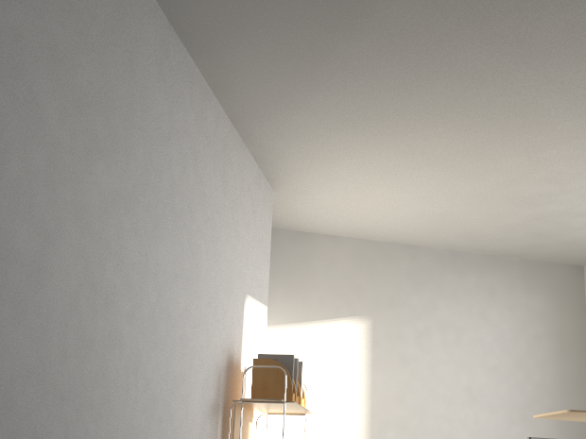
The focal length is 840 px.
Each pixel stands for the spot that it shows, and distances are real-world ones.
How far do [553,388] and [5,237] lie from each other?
18.3ft

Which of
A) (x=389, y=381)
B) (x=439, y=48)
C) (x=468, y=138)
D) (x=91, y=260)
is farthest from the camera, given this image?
(x=389, y=381)

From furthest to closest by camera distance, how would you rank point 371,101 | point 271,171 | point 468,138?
point 271,171 > point 468,138 > point 371,101

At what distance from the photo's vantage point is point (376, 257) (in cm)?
694

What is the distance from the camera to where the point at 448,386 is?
6745mm

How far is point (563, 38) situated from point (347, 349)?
10.9 ft

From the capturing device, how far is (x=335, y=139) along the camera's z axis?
16.9 ft

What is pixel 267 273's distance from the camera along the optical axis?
18.8 ft

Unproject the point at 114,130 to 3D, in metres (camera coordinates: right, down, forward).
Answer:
(-0.71, -0.35, 3.32)

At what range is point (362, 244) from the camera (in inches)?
273

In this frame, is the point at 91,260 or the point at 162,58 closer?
the point at 91,260

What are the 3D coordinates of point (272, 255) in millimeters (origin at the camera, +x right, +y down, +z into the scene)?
(-164, 289, 6703)

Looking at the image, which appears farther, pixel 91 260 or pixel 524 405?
pixel 524 405

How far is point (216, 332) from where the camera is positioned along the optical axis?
179 inches

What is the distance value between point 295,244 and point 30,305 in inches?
167

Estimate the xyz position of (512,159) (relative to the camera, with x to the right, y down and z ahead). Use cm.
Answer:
(137, -37, 533)

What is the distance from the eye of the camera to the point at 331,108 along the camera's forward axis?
15.6 ft

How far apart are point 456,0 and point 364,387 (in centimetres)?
362

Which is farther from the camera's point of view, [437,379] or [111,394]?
[437,379]

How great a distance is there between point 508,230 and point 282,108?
264cm

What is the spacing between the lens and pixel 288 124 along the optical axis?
4.97m

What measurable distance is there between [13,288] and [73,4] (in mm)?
1090

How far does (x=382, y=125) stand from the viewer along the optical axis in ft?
16.2
